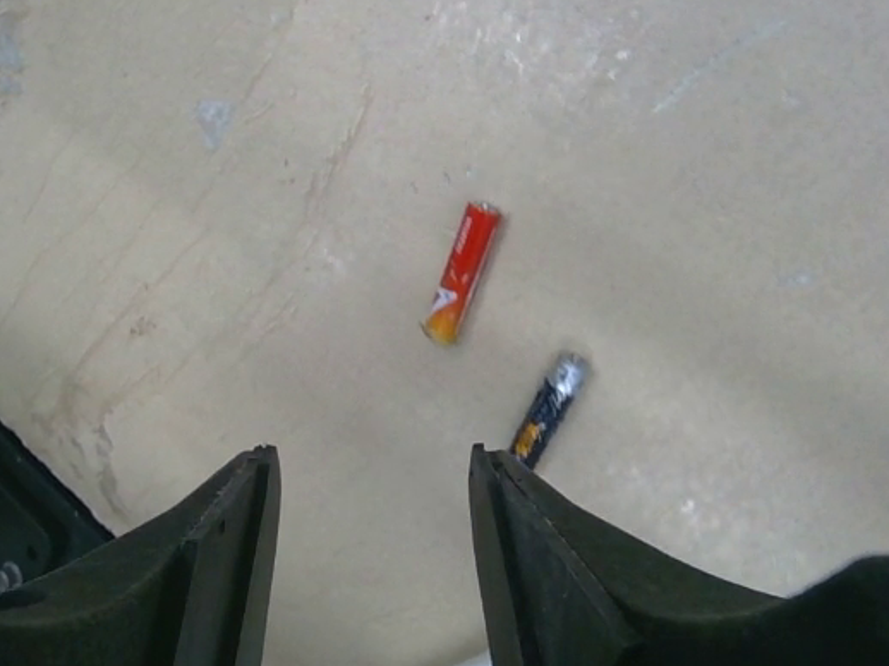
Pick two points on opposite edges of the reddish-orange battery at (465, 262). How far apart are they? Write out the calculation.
Physical span: about 4.3 cm
Endpoints: (437, 340), (486, 205)
Apparent span = sqrt((486 - 437)^2 + (340 - 205)^2) = 144 px
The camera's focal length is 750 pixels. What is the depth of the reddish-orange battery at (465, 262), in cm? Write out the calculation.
Distance from the camera = focal length * physical span / apparent span = 750 * 4.3 / 144 = 22.4 cm
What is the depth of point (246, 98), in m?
0.25
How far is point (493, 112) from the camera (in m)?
0.21
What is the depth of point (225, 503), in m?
0.10
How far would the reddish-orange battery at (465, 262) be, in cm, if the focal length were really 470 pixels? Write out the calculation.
Distance from the camera = focal length * physical span / apparent span = 470 * 4.3 / 144 = 14.0 cm
